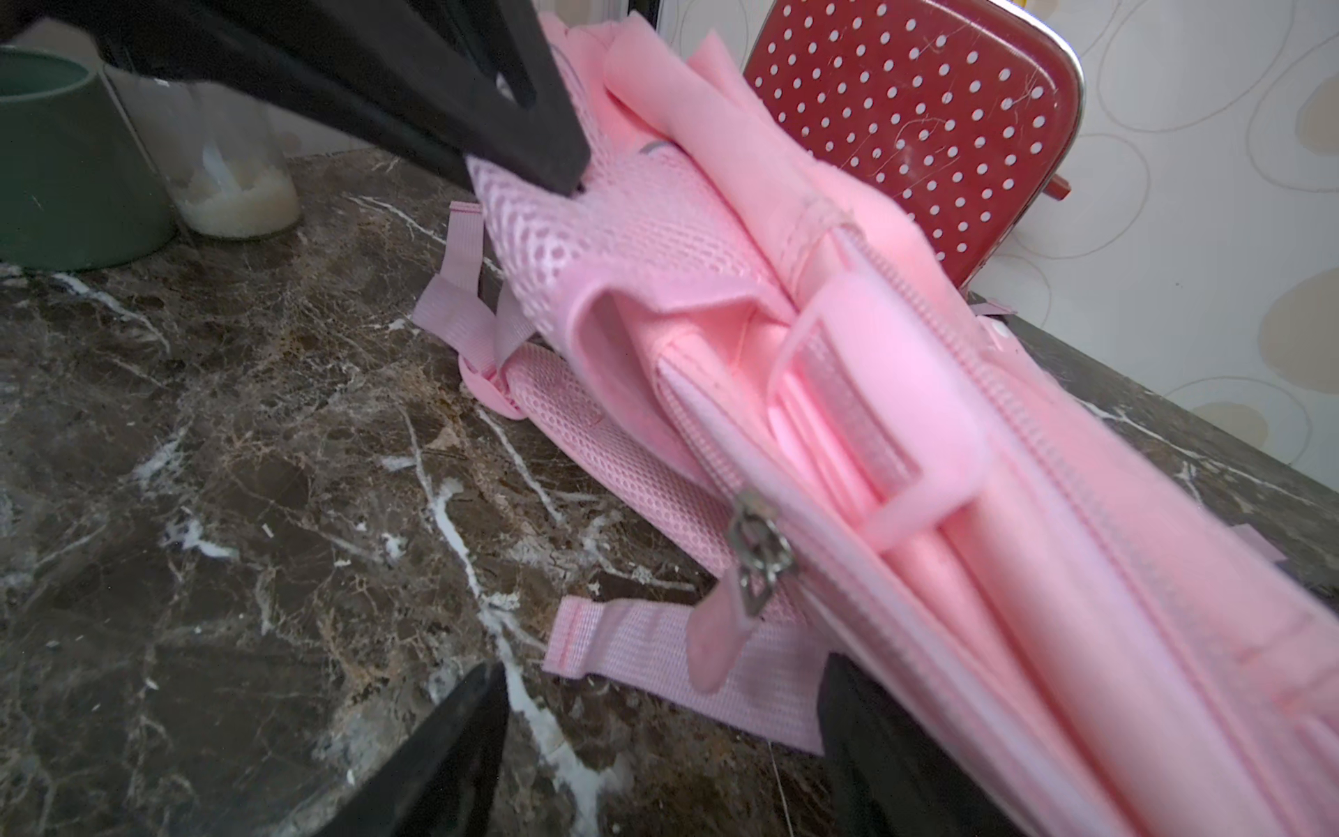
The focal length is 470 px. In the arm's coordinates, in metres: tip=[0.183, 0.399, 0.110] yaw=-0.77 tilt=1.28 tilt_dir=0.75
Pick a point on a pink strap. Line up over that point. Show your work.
Pink strap: pixel (621, 640)
Going straight down, the gripper lands at: (612, 791)
Gap right in the image ≈ -0.002 m
Gap up in the image ≈ 0.042 m
Image right, in the arm's axes = (cos(yaw), sin(yaw)) = (cos(-0.77), sin(-0.77)) = (0.718, -0.696)
Image up, in the arm's axes = (-sin(yaw), cos(yaw)) = (0.696, 0.718)
Move = gap right × image right + gap up × image up = -0.002 × (0.718, -0.696) + 0.042 × (0.696, 0.718) = (0.028, 0.032) m
Goal = tip + move = (0.183, 0.399) + (0.028, 0.032) = (0.211, 0.431) m
Length of the move = √(0.028² + 0.032²) = 0.043 m
Lined up before the move (within 0.02 m)? 0.043 ≥ 0.02, so no
